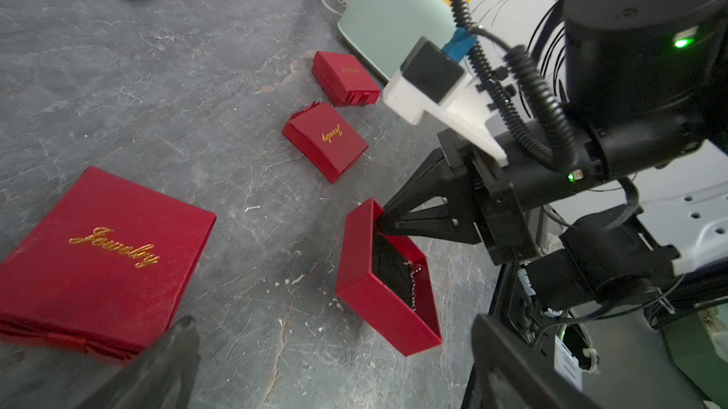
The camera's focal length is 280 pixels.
Which way is the open square red box @ (383, 305) from the fingertips, left or right, and how far?
a: right: 1.4 inches
b: left: 1.4 inches
a

How much does the wrist need to advance for the fingertips to be even with the open square red box @ (383, 305)?
a: 18.1 inches
b: 9.8 inches
c: 5.3 inches
d: 2.9 inches
d

